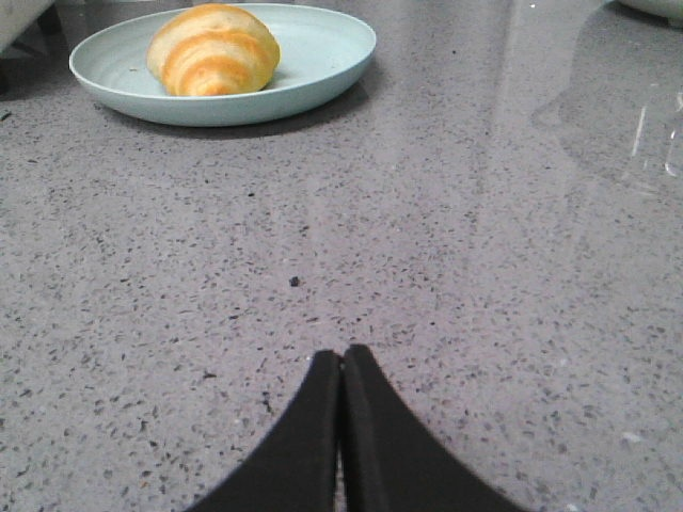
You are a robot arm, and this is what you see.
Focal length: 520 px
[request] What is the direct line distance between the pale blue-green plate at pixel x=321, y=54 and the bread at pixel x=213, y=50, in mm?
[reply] Roughly 110 millimeters.
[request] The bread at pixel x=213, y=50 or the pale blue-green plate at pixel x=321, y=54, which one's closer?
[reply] The bread.
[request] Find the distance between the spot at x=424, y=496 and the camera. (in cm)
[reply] Roughly 6.3 centimeters.
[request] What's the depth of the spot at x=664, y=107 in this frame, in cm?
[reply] Roughly 32.5 centimeters.
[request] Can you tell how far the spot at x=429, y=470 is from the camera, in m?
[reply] Roughly 0.069 meters.
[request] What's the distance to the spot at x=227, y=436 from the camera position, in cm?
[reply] Roughly 15.2 centimeters.
